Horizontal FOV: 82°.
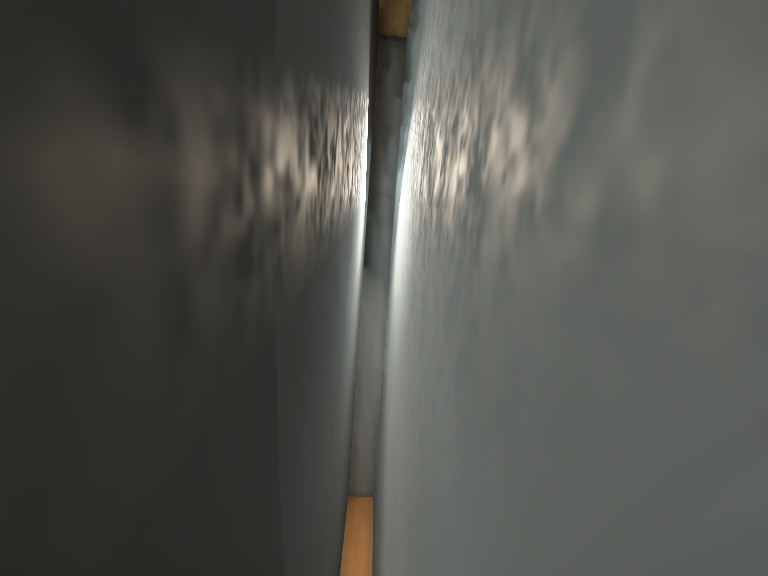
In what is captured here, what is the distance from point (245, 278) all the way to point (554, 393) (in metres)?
0.157

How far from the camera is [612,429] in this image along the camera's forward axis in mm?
158

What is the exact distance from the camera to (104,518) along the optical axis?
107 mm

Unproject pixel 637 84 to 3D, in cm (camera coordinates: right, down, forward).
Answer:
(9.0, -7.2, 15.8)

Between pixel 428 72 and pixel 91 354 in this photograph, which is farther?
pixel 428 72

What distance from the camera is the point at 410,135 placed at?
1.454 meters

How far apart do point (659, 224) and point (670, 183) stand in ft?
0.042

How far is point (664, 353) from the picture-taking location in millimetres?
133

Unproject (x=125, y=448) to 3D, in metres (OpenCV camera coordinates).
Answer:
(-0.067, 0.042, 0.115)

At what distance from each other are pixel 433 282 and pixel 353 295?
803 millimetres

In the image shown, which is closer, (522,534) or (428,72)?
(522,534)

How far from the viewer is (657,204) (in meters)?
0.142

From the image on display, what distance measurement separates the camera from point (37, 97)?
0.078 meters

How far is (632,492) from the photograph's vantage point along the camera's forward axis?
5.68 inches

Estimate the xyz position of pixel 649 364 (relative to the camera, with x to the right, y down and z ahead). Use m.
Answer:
(0.084, 0.024, 0.140)

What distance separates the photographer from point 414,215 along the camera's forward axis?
107.8 centimetres

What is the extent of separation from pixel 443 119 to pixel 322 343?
379mm

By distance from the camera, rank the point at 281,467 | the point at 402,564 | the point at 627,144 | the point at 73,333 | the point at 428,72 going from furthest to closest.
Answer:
the point at 428,72 > the point at 402,564 > the point at 281,467 > the point at 627,144 > the point at 73,333

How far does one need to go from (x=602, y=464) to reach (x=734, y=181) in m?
0.106

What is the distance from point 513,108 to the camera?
308 millimetres

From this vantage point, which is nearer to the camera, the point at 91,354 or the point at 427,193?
the point at 91,354

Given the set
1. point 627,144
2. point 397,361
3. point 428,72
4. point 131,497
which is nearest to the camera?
point 131,497

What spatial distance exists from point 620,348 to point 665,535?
58 millimetres
